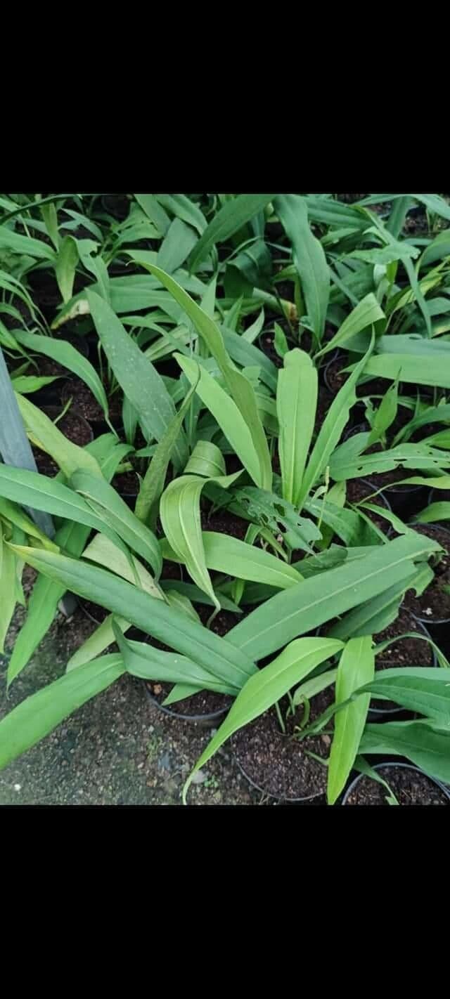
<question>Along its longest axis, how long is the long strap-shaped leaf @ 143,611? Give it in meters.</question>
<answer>0.350</answer>
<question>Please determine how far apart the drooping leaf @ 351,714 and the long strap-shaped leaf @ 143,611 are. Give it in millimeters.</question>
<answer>291</answer>
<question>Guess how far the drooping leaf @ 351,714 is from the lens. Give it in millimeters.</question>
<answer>1041</answer>
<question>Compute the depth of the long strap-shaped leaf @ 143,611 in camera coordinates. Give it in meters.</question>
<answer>1.067</answer>
